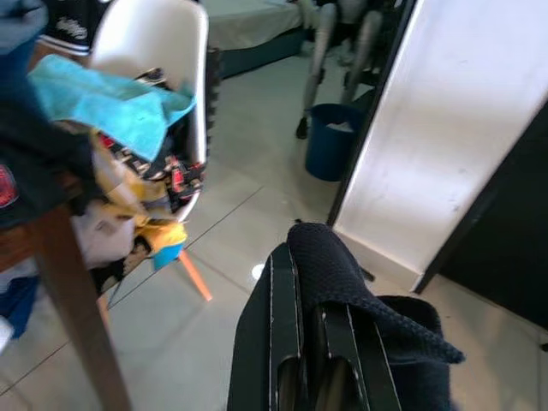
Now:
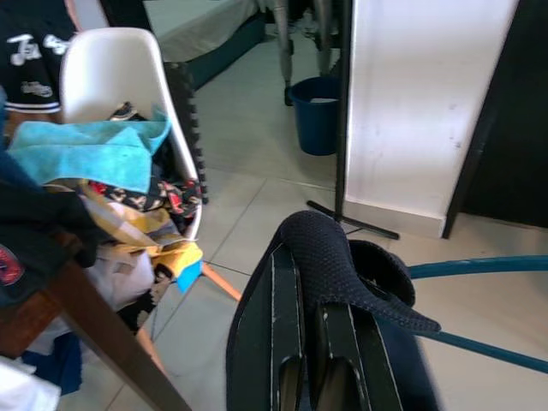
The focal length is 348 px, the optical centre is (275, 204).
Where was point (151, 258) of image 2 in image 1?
[135, 227]
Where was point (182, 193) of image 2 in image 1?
[186, 173]
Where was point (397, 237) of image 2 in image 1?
[372, 279]
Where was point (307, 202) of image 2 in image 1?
[296, 220]
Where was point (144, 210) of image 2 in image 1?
[144, 177]
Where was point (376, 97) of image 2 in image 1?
[394, 140]
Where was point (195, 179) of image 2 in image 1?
[202, 163]
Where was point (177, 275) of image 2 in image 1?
[156, 251]
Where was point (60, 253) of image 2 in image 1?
[58, 192]
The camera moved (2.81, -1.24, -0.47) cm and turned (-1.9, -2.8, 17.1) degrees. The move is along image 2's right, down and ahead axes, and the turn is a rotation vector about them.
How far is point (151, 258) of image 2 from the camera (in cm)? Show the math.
Match in image 1: (135, 227)
Lens distortion: small
Without the rotation = (135, 227) rotated by (1.9, 2.8, -17.1) degrees = (165, 252)
Disparity in x = 165 − 151 = 14 px
Pixels from centre = 165 − 275 = -110 px
Depth = (focal length × move right − pixels from centre × move ahead) ÷ disparity = (348 × 2.81 − (-110) × (-0.47)) ÷ 14 = (977.88 − 51.7) ÷ 14 = 926.18 ÷ 14 = 66.2 cm
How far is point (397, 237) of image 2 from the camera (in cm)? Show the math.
Match in image 1: (372, 279)
Lens distortion: small
Without the rotation = (372, 279) rotated by (1.9, 2.8, -17.1) degrees = (406, 234)
Disparity in x = 406 − 397 = 9 px, too small to triangulate
Estimated depth ≈ 112.4 cm
